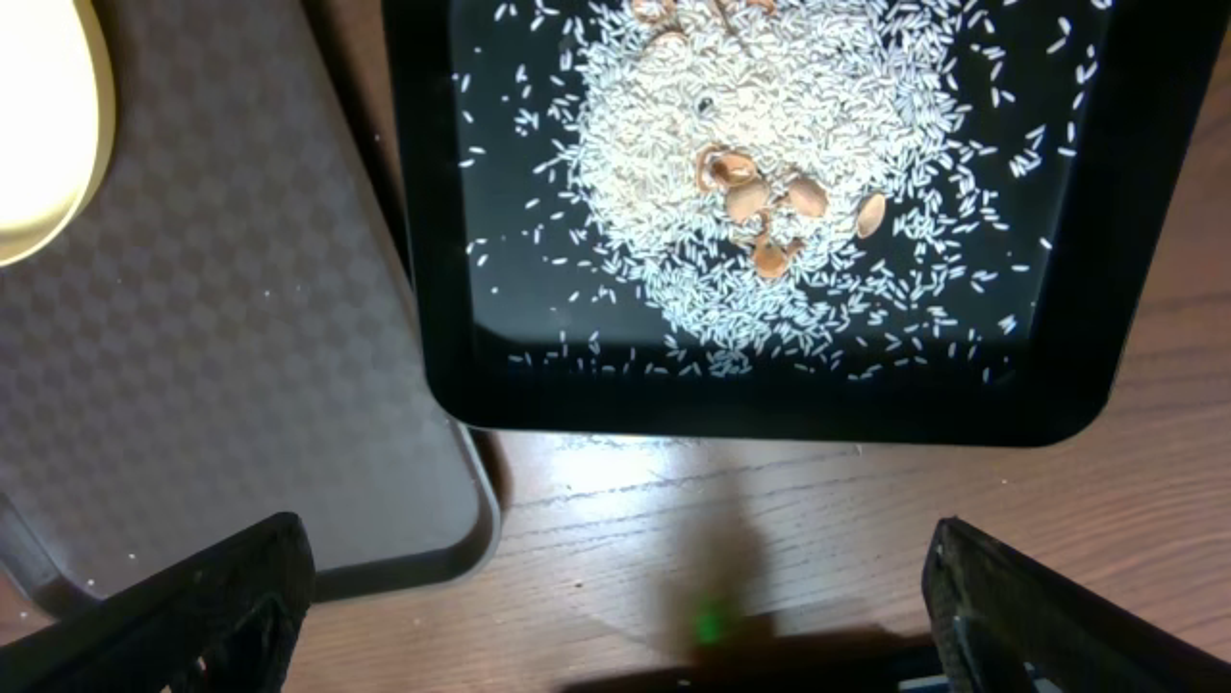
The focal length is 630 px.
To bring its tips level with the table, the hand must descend 19.3 cm.
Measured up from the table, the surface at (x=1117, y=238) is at 1.9 cm.
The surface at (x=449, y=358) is 1.6 cm above the table.
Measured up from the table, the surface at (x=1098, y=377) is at 2.6 cm.
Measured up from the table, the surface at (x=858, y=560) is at 0.0 cm.
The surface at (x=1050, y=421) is 2.4 cm above the table.
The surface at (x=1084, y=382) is 2.2 cm above the table.
